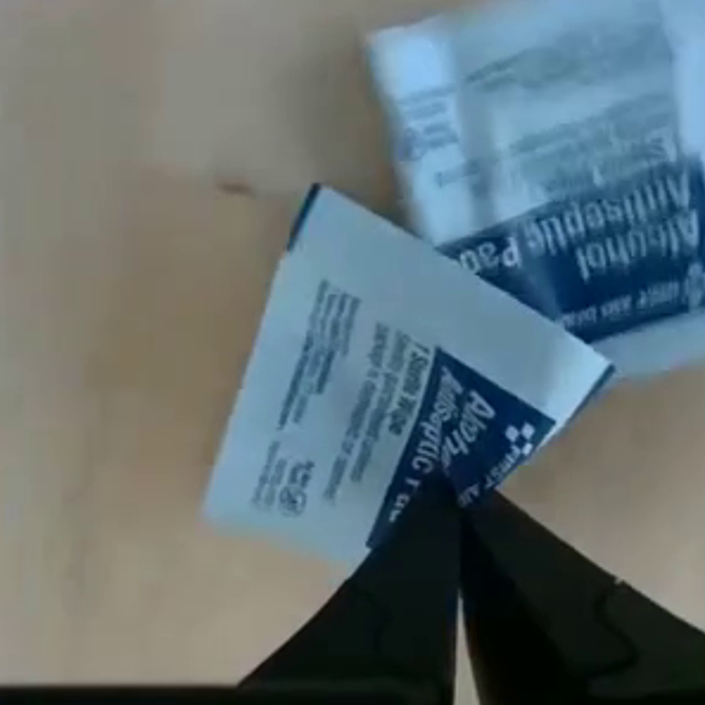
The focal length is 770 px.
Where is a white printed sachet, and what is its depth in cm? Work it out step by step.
Pixel: (411, 385)
Opposite edges: (255, 346), (497, 483)
Span in the image = sqrt((497 - 255)^2 + (483 - 346)^2) = 278 px
Physical span: about 3.8 cm
Depth = focal length * physical span / span in the image = 770 * 3.8 / 278 = 10.5 cm
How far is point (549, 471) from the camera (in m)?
0.112
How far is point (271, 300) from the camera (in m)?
0.103
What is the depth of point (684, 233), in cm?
9.7
